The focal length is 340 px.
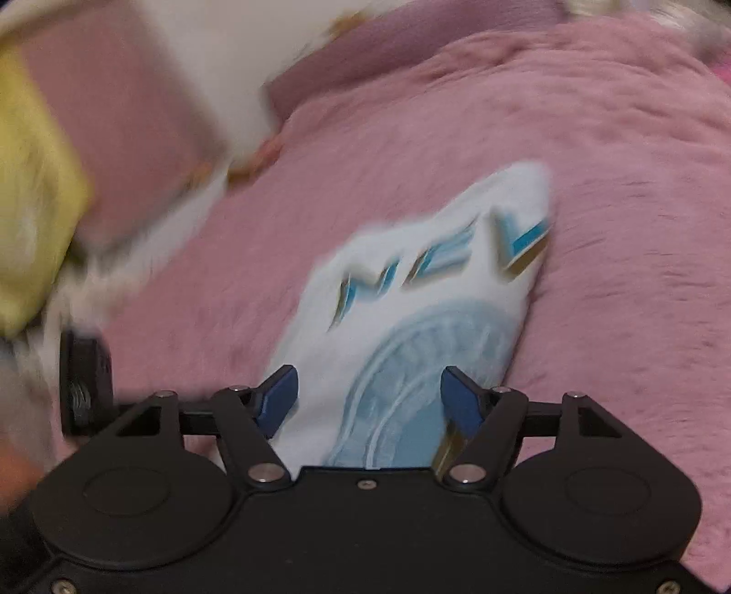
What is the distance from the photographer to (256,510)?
0.049 m

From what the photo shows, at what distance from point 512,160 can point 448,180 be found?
3.10 inches

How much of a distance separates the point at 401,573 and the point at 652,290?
21.4 centimetres

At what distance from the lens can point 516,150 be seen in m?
0.345

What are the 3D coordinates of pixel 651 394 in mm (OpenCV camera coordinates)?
(146, 50, 123)

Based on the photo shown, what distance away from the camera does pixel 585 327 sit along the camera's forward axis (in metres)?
0.171

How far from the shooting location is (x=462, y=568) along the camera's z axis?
0.038m

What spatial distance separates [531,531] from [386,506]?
0.026 metres

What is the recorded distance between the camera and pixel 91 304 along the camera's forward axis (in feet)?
3.072

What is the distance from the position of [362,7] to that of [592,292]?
2138mm

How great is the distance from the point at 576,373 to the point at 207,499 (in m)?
0.181

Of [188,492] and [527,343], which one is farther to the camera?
[527,343]

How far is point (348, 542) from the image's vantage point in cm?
4.3

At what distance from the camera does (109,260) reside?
1120mm

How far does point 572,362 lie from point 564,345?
0.042 ft

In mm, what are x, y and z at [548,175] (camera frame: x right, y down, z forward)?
(179, -122, 287)

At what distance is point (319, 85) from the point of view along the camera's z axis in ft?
4.781

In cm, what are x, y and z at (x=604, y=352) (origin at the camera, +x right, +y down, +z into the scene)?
(13.3, 3.0, 15.5)

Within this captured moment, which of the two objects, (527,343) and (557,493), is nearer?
(557,493)

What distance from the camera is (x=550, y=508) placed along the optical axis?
4.6cm

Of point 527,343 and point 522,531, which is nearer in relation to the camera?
point 522,531
